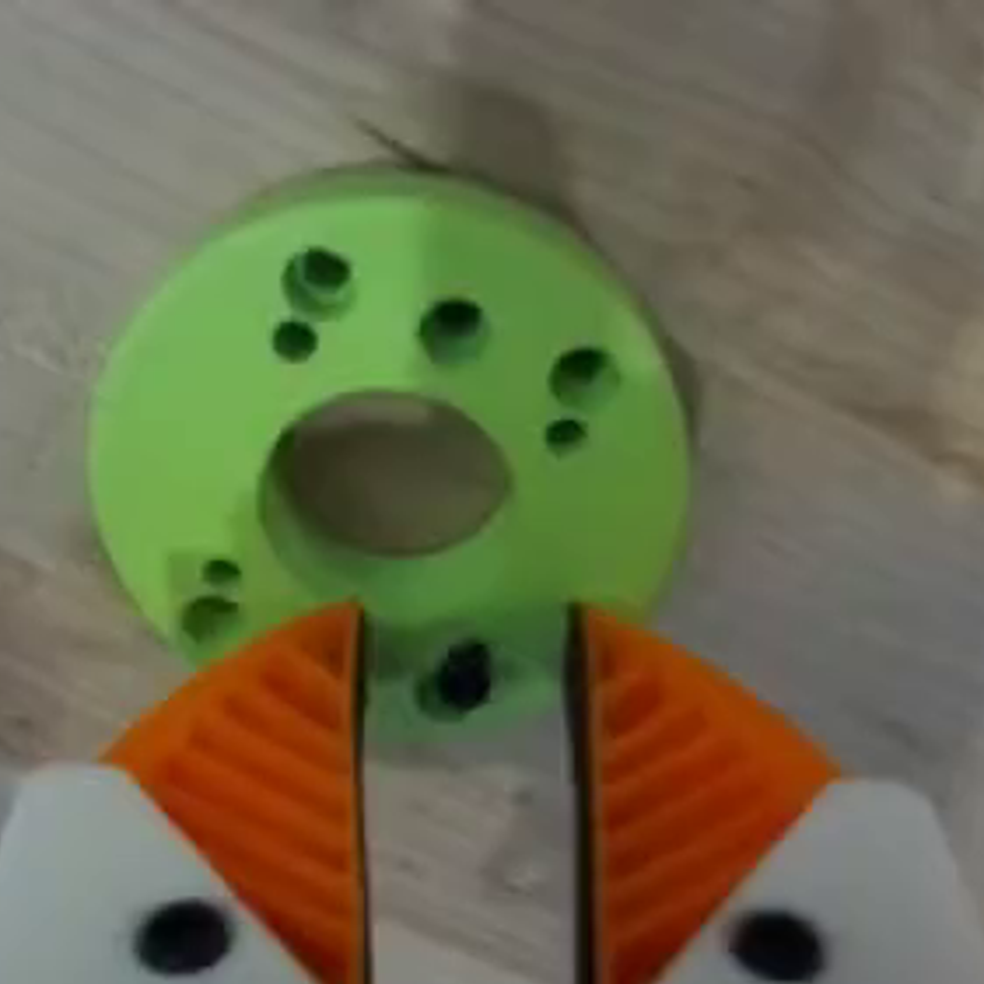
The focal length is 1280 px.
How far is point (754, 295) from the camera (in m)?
0.192
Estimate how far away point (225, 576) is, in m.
0.201
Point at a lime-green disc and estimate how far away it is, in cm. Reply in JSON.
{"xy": [390, 281], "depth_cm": 17.1}
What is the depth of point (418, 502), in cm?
20.8
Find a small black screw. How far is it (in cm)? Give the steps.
Pixel: (187, 926)
Endpoints: (134, 938), (229, 938)
Span in the image = 229 - 134 = 95 px
Physical span: about 1.0 cm
Depth = focal length * physical span / span in the image = 1280 * 1.0 / 95 = 13.5 cm
